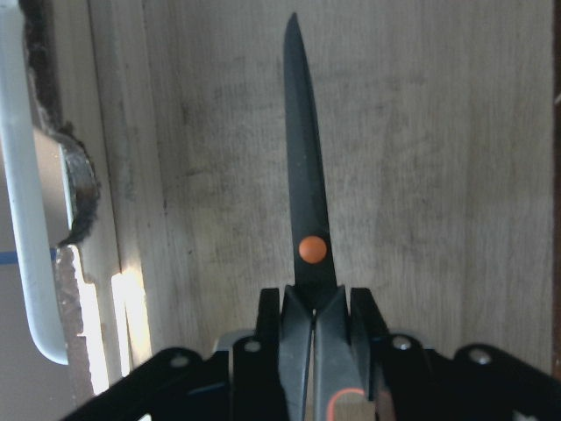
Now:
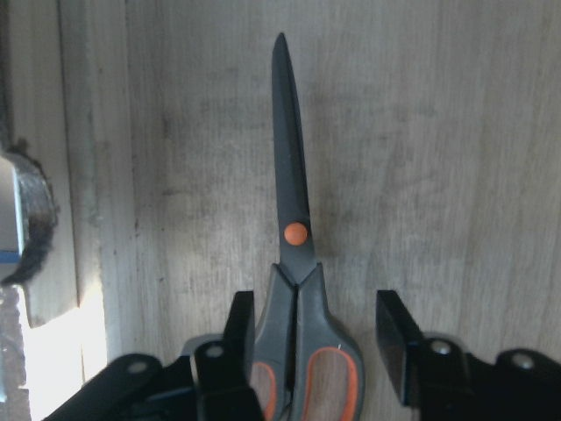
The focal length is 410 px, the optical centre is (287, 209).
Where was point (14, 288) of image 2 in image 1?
[69, 247]
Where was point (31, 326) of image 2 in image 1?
[85, 282]
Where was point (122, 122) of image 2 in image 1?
[147, 112]
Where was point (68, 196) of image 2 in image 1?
[107, 174]
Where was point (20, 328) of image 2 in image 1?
[76, 282]
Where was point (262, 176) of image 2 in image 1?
[273, 151]
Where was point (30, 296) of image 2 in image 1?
[82, 256]
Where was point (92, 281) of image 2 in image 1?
[132, 248]
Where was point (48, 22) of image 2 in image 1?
[82, 25]
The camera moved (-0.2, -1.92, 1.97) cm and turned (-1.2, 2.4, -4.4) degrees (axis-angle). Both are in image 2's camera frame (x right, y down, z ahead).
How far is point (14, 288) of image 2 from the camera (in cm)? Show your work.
In image 1: (69, 247)
Lens distortion: small
With the camera's turn undone = (69, 247) rotated by (1.2, -2.4, 4.4) degrees = (45, 221)
Parallax in y = 221 − 288 = -67 px
Pixels from centre = 221 − 209 = 12 px
Depth = (focal length × move down − pixels from centre × move ahead) ÷ parallax = (410 × (-1.92) − 12 × 1.97) ÷ (-67) = (-787.2 − 23.64) ÷ (-67) = -810.84 ÷ (-67) = 12.1 cm
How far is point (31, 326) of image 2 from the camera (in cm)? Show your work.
In image 1: (85, 282)
Lens distortion: small
With the camera's turn undone = (85, 282) rotated by (1.2, -2.4, 4.4) degrees = (59, 258)
Parallax in y = 258 − 326 = -68 px
Pixels from centre = 258 − 209 = 49 px
Depth = (focal length × move down − pixels from centre × move ahead) ÷ parallax = (410 × (-1.92) − 49 × 1.97) ÷ (-68) = (-787.2 − 96.53) ÷ (-68) = -883.73 ÷ (-68) = 13.0 cm
